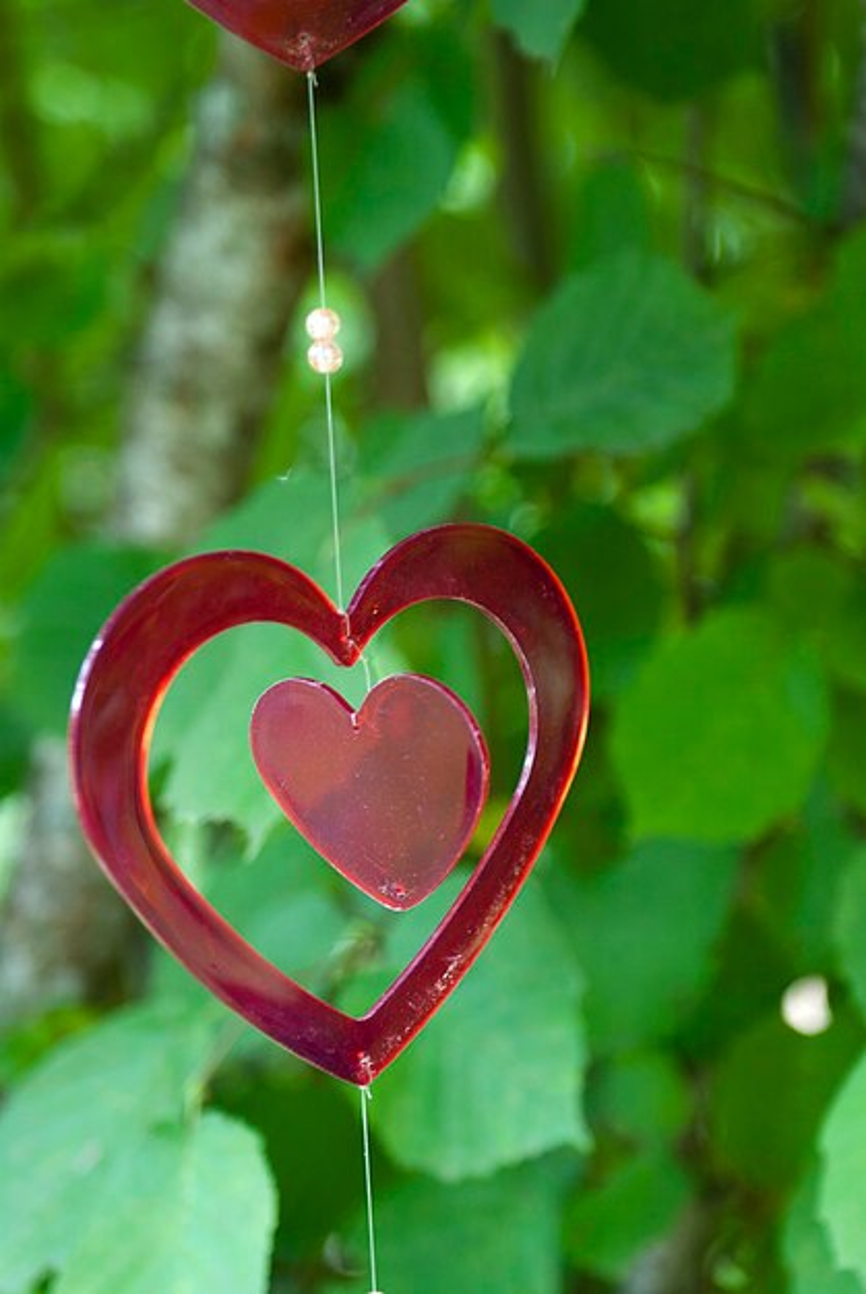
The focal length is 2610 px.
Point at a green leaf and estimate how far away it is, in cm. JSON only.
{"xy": [490, 1057], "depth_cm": 49.3}
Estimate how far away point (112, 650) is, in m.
0.354
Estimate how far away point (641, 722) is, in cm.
52.3
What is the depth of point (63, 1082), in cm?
51.0
